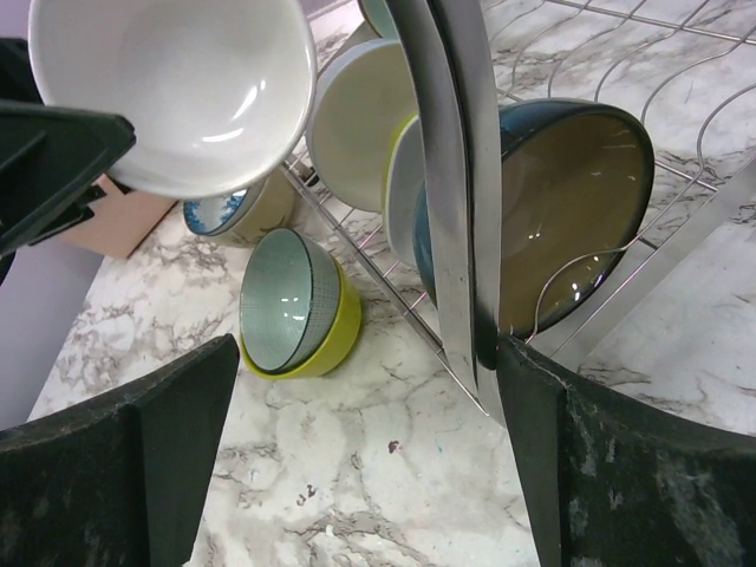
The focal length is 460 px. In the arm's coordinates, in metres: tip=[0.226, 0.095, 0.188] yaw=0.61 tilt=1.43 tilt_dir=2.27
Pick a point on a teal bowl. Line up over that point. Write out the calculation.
Teal bowl: at (575, 156)
Spot straight below the gripper: (540, 443)
Offset right in the picture ≈ 0.072 m
Offset up in the picture ≈ 0.097 m
Picture right, in the arm's axes = (cos(yaw), sin(yaw)) = (cos(0.61), sin(0.61)) = (0.820, 0.573)
Picture up, in the arm's axes = (-sin(yaw), cos(yaw)) = (-0.573, 0.820)
Move = offset right * picture right + offset up * picture up = 0.072 * (0.820, 0.573) + 0.097 * (-0.573, 0.820) = (0.003, 0.121) m
New position = tip + move = (0.226, 0.095) + (0.003, 0.121) = (0.229, 0.216) m
Length of the move = sqrt(0.003^2 + 0.121^2) = 0.121 m
Lined up before moving (within 0.02 m)? 0.121 >= 0.02, so no
